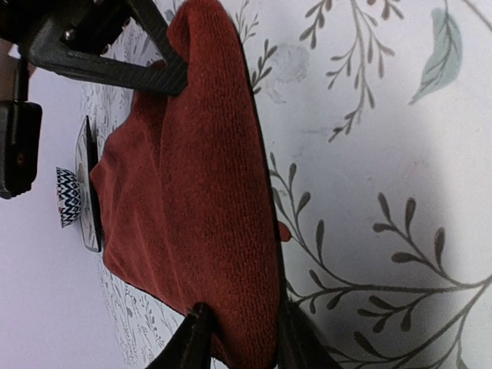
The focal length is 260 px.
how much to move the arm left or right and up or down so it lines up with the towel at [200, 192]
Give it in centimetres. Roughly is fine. 2 left; 4 up
